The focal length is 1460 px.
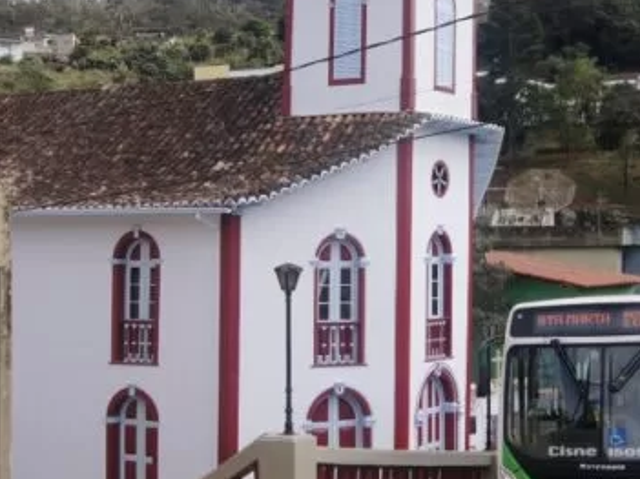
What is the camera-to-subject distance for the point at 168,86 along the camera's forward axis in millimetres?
27924

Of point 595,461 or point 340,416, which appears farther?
point 340,416

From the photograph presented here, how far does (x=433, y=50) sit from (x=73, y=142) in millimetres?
6950

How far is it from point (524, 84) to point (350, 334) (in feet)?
183

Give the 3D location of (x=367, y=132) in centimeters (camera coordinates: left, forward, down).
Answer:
(-82, 2505, -185)

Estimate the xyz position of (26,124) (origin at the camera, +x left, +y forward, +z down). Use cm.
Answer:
(570, 2868, -224)

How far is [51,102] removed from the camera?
2911 cm

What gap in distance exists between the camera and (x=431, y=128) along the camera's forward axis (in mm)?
25814

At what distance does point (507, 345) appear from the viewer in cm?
1509

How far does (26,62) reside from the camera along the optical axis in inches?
3167

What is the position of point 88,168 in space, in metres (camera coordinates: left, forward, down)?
(4.13, 26.33, -1.28)

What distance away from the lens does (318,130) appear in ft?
83.7

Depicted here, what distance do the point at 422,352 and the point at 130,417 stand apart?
515 cm

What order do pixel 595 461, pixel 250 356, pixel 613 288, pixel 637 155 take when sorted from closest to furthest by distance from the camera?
pixel 595 461
pixel 250 356
pixel 613 288
pixel 637 155

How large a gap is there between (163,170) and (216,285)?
295cm

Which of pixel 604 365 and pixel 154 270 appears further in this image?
pixel 154 270

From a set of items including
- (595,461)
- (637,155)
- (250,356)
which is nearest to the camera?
(595,461)

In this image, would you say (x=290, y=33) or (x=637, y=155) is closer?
(x=290, y=33)

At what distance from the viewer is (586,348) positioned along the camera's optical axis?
14.8 m

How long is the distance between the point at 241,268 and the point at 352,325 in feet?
8.21

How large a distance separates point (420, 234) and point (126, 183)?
518 centimetres

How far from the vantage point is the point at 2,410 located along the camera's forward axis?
1259 cm

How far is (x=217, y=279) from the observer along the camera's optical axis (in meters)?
23.5
